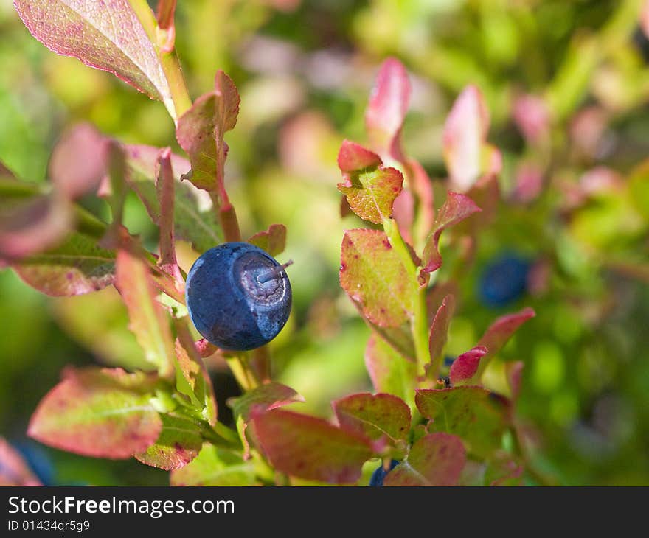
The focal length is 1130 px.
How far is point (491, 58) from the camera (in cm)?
19.0
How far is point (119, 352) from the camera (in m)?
0.184
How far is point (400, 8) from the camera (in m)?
0.190
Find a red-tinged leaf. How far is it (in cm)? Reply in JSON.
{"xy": [167, 217], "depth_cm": 8.2}
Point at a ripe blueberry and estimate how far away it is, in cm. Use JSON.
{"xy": [238, 296], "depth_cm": 8.6}
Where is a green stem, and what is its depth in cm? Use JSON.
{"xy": [415, 295], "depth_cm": 9.2}
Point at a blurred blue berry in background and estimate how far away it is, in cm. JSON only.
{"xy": [504, 280], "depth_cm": 16.7}
